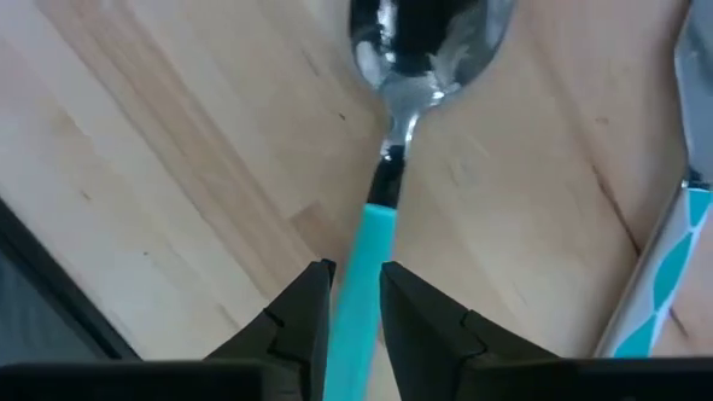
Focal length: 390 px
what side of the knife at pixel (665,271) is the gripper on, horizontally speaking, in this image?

left

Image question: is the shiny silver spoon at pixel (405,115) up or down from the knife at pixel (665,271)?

up

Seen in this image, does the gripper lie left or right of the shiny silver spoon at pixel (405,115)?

left

